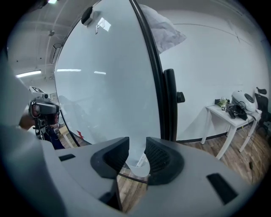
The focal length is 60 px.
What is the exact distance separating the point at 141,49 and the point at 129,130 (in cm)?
22.7

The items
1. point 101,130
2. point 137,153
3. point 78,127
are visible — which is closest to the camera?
point 137,153

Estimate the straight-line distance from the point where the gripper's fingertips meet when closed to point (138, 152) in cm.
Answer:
17.2

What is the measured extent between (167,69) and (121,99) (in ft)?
0.437

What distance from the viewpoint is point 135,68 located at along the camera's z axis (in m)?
0.136

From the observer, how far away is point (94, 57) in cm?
16.1

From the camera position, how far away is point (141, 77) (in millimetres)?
139

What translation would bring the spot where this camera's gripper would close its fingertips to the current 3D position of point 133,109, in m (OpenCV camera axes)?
(-0.002, -0.047, 0.065)

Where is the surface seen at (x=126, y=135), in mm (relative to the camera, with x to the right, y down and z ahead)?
(-36, 101, 212)

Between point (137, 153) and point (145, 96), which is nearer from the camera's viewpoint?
point (145, 96)

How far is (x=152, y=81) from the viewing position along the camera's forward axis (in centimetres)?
13.4

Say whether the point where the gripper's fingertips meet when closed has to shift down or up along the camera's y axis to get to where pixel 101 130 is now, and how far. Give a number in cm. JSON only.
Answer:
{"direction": "down", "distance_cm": 5.2}

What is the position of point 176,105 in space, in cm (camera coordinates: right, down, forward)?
(8.1, -0.4, 11.9)

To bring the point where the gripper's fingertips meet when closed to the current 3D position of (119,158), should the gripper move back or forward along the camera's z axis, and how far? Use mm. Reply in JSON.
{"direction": "back", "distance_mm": 36}

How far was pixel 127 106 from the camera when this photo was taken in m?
0.175

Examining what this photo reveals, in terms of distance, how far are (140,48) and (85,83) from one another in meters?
0.235

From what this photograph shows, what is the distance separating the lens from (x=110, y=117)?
0.212 metres

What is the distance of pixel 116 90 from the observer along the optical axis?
172mm

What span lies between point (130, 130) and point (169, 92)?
156mm

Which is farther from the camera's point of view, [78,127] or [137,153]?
[78,127]

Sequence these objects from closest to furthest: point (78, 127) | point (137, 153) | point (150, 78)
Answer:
point (150, 78), point (137, 153), point (78, 127)

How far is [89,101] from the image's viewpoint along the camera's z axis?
0.750 feet

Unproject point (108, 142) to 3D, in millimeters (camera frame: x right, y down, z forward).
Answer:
(-37, 48, 74)

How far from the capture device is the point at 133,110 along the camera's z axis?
0.172m

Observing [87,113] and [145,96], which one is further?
[87,113]

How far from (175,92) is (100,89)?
0.213 meters

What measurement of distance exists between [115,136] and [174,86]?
10.05 inches
